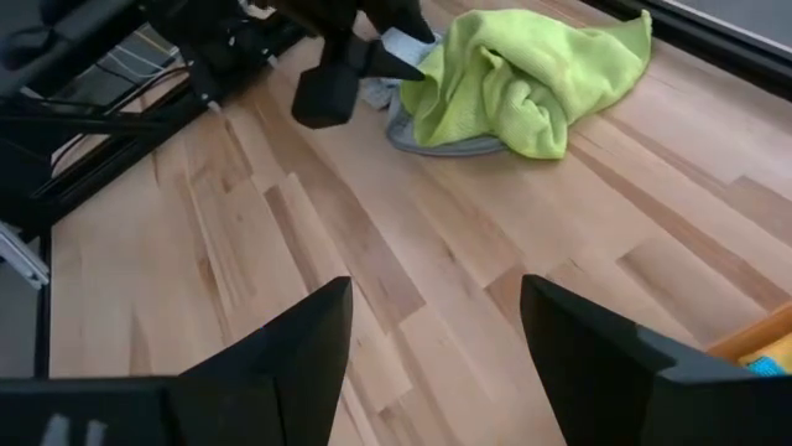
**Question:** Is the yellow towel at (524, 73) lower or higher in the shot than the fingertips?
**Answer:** Higher.

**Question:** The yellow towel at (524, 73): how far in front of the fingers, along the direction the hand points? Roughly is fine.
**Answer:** Approx. 11 in.

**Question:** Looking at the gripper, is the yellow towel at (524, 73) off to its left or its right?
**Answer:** Right.

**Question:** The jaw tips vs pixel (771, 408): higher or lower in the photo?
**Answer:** Higher.

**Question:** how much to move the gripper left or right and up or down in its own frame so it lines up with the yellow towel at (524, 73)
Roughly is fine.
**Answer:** 4 in to the right and 2 in up.

